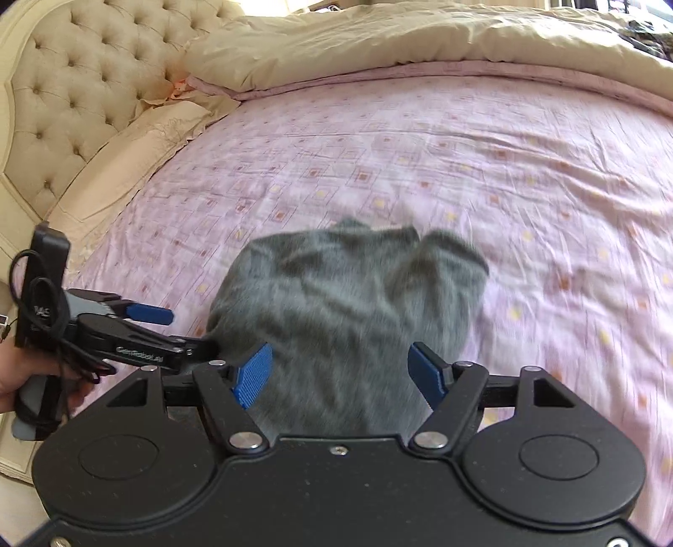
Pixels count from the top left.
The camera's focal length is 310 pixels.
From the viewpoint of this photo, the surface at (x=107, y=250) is 20.9 inches away.
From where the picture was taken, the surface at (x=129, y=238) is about 20.2 inches away.
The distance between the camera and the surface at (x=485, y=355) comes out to 8.2 inches.
